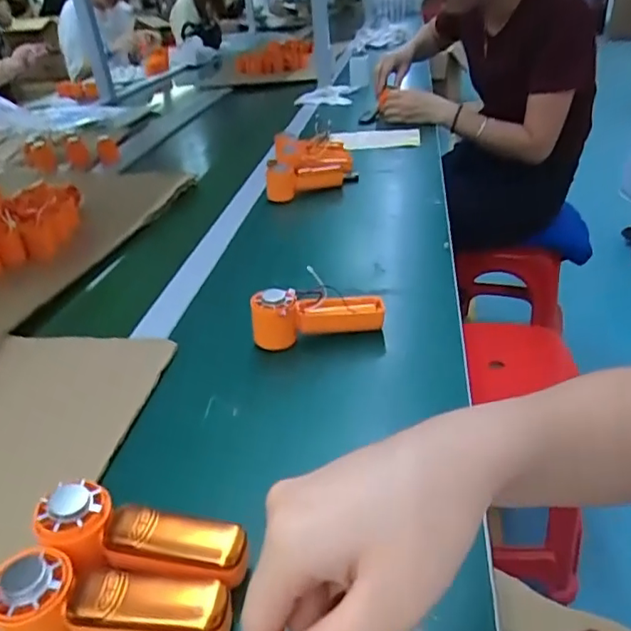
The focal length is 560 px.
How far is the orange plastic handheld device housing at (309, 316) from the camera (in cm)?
55.2
